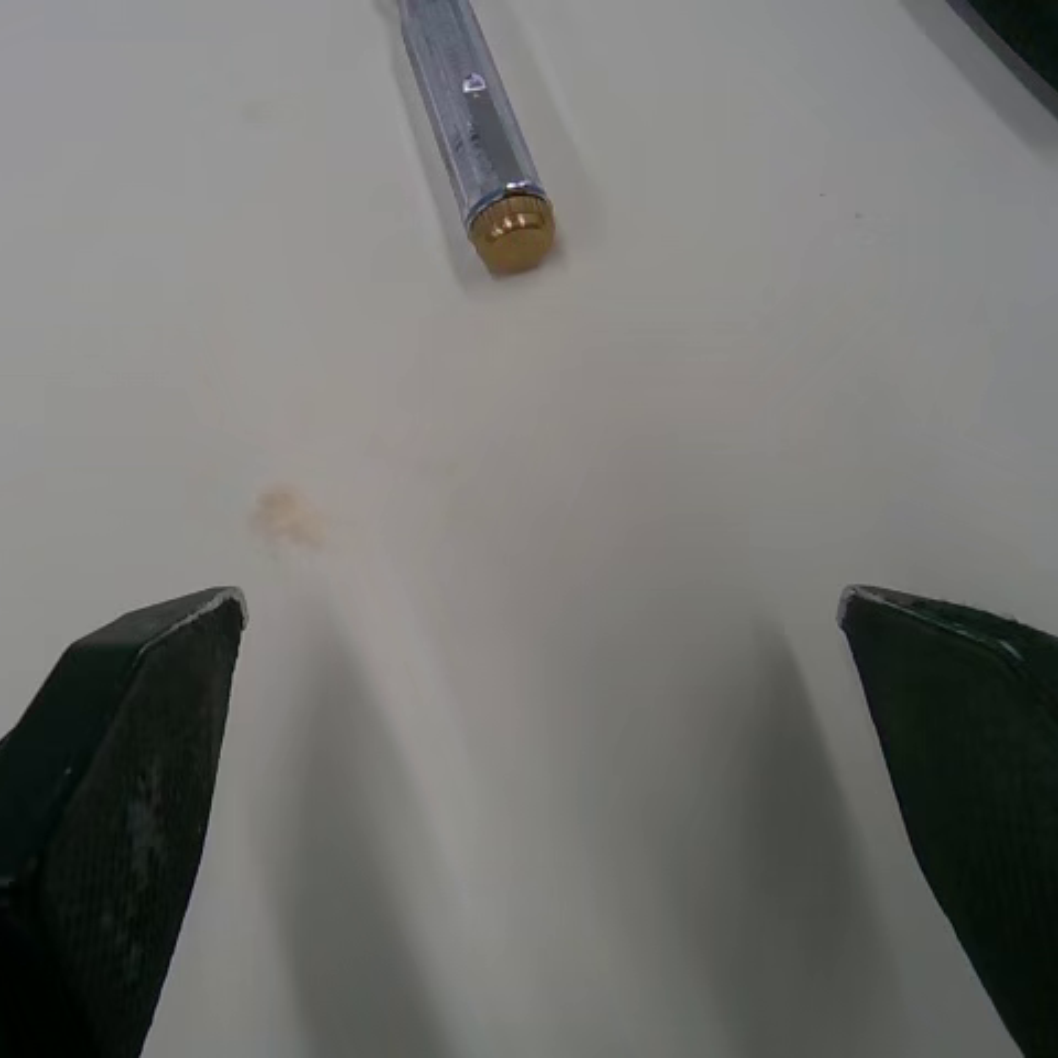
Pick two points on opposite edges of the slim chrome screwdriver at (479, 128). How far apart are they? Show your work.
Real size ~ 1.5 cm
Endpoints: (436, 146), (514, 115)
Apparent size = sqrt((514 - 436)**2 + (146 - 115)**2) = 84 px
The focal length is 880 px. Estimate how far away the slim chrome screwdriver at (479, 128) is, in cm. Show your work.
Distance from the camera = focal length * real size / apparent size = 880 * 1.5 / 84 = 15.7 cm
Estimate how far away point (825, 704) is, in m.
0.115
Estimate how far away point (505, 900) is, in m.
0.116
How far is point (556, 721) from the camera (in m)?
0.122
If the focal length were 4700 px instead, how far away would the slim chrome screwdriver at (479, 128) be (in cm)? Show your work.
Distance from the camera = focal length * real size / apparent size = 4700 * 1.5 / 84 = 83.9 cm
